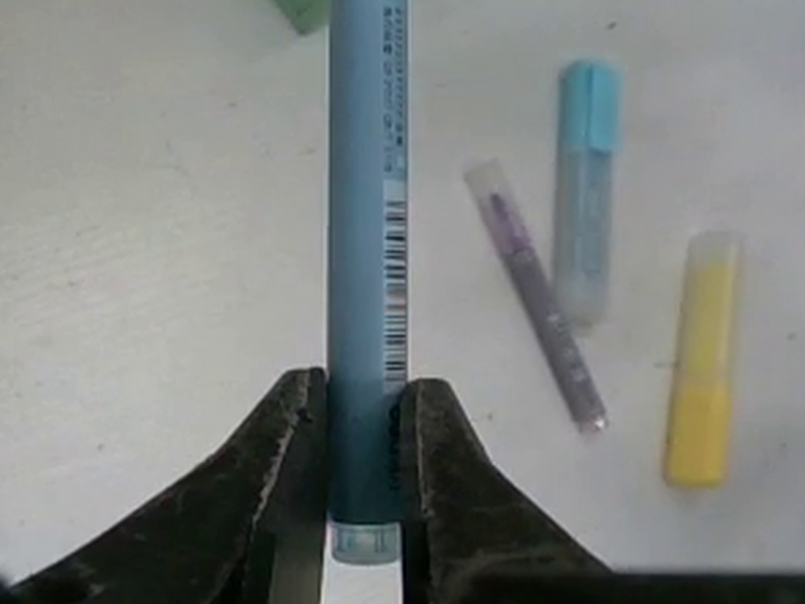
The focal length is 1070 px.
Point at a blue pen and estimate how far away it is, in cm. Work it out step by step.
Pixel: (368, 107)
Endpoints: (330, 127), (406, 127)
Span in the image = 406 - 330 = 76 px
Real span: about 1.1 cm
Distance from the camera = focal length * real span / span in the image = 1070 * 1.1 / 76 = 15.5 cm
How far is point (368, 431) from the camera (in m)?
0.14
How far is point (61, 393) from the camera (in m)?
0.34
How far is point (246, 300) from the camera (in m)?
0.38
